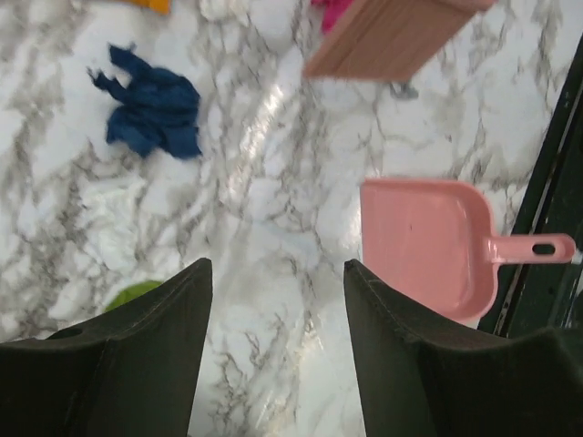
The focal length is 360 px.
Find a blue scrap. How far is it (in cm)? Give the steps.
Pixel: (157, 114)
Endpoints: (143, 60), (146, 155)
Apparent size = sqrt((146 - 143)^2 + (155 - 60)^2) = 95 px
True size ≈ 8.7 cm
Depth = focal length * true size / apparent size = 360 * 8.7 / 95 = 33.0 cm
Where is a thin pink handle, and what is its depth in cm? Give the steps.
Pixel: (515, 249)
Endpoints: (531, 235), (531, 263)
Apparent size = 263 - 235 = 28 px
True size ≈ 2.8 cm
Depth = focal length * true size / apparent size = 360 * 2.8 / 28 = 36.0 cm
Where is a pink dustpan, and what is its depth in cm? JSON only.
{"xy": [432, 243], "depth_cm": 36.5}
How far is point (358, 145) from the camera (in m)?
0.362
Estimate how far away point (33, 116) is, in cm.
30.8
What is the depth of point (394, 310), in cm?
8.9
